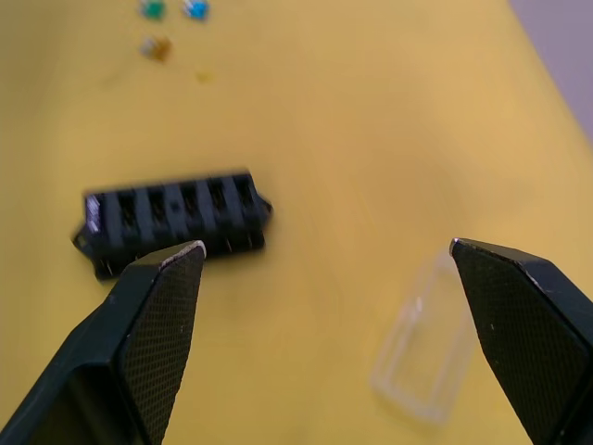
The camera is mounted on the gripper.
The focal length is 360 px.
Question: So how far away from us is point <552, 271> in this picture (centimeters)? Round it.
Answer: 7 centimeters.

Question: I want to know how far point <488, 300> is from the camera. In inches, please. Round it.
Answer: 3 inches.

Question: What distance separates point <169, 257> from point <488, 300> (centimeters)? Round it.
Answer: 7 centimeters.

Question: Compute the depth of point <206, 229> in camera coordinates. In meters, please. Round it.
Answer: 0.19 meters.

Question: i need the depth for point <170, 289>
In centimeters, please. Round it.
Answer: 8 centimeters.

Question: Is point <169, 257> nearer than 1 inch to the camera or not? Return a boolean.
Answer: False

